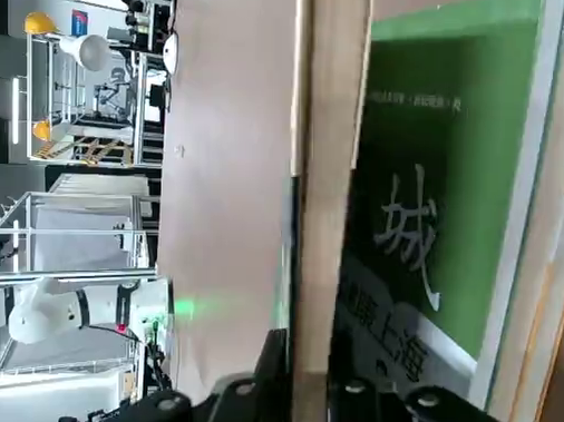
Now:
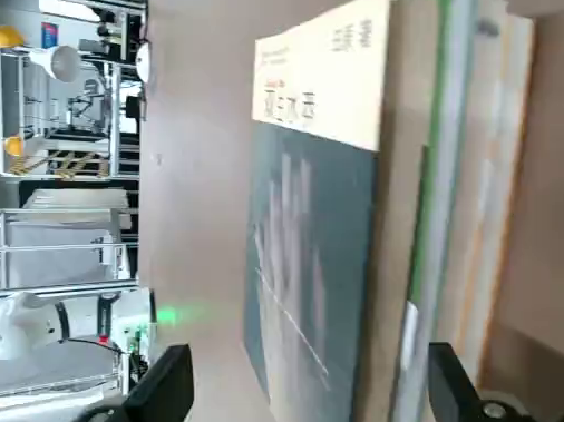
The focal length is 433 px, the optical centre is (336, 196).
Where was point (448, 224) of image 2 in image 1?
[518, 268]
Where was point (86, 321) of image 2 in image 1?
[105, 309]
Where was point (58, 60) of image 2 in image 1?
[87, 49]
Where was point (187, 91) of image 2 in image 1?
[213, 85]
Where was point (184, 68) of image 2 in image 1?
[211, 61]
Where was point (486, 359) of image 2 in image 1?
[545, 412]
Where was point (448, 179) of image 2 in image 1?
[522, 218]
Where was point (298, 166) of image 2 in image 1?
hidden
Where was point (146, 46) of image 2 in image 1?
[173, 37]
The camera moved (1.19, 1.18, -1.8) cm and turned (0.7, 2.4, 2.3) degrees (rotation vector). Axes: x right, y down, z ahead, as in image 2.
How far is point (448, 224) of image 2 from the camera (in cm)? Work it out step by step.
Same point in image 1: (518, 268)
Lens distortion: small
Without the rotation = (518, 268) rotated by (-0.7, -2.4, -2.3) degrees = (500, 265)
Parallax in x = 500 - 448 = 52 px
Pixels from centre = 500 - 336 = 164 px
Depth = (focal length * move right - pixels from centre * move ahead) / parallax = (433 * 1.19 - 164 * (-1.8)) / 52 = (515.27 - (-295.2)) / 52 = 810.47 / 52 = 15.6 cm
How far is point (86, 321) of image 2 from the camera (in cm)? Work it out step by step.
Same point in image 1: (105, 309)
Lens distortion: small
Without the rotation = (105, 309) rotated by (-0.7, -2.4, -2.3) degrees = (85, 327)
Parallax in y = 327 - 321 = 6 px, too small to triangulate
Depth by eye ≈ 120.8 cm
